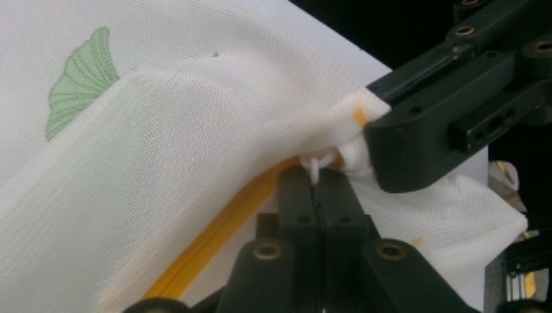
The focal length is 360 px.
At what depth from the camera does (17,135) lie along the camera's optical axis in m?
0.14

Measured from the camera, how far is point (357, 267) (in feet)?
0.25

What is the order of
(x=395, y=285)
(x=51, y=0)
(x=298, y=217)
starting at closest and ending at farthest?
1. (x=395, y=285)
2. (x=298, y=217)
3. (x=51, y=0)

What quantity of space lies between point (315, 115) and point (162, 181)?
52mm

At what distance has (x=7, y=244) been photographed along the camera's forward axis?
0.09 metres

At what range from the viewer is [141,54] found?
6.99 inches

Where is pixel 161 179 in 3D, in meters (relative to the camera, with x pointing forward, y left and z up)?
(0.113, 0.037, -0.007)

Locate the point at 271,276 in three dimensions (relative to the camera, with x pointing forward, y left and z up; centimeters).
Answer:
(6.4, 0.1, -2.2)

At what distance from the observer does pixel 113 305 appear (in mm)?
100

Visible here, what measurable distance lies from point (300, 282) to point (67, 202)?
0.250 ft

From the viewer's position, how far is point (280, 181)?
0.359 feet

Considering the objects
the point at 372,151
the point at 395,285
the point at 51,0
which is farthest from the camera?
the point at 51,0

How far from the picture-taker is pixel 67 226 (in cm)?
10.4

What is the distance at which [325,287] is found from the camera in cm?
7.9

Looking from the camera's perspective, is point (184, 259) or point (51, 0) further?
point (51, 0)

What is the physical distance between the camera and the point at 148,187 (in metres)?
0.11

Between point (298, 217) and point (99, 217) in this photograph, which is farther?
point (99, 217)

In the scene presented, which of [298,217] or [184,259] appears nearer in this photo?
[298,217]

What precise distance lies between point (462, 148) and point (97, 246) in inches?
4.29

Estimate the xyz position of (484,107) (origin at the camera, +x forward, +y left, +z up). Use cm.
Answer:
(9.8, -5.7, 1.3)

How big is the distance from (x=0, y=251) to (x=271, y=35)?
126 millimetres

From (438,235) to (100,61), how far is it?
16.9 centimetres

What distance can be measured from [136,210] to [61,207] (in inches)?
0.84
